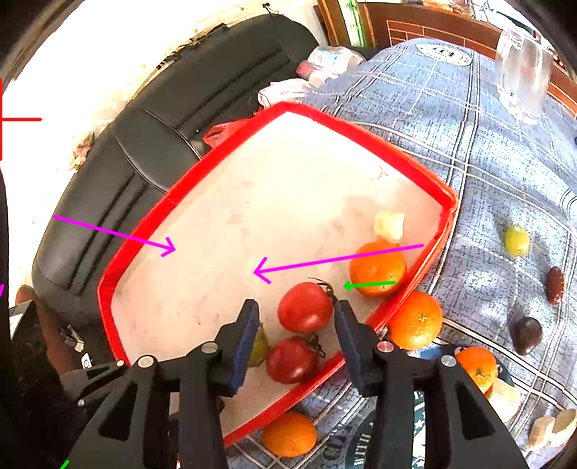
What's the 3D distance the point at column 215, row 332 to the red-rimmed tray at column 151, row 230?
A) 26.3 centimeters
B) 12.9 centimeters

B)

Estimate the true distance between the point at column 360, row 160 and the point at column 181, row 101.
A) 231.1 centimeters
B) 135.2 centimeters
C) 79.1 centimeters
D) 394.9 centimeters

C)

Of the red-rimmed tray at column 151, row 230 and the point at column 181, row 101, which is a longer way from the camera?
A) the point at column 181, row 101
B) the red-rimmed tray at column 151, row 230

A)

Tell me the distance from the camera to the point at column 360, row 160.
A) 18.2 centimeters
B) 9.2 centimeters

A)

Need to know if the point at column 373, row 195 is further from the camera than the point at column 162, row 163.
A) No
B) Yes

A)

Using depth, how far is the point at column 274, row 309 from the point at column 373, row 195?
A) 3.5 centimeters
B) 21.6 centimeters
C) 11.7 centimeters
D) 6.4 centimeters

C)

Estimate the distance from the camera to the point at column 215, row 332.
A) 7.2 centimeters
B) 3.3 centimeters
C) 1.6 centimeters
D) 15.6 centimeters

D)

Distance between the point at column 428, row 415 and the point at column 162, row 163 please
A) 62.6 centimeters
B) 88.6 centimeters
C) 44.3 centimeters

B)

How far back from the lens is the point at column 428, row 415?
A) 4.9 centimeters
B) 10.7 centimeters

A)

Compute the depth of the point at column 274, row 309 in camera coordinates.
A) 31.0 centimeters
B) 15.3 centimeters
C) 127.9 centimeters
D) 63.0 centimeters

B)

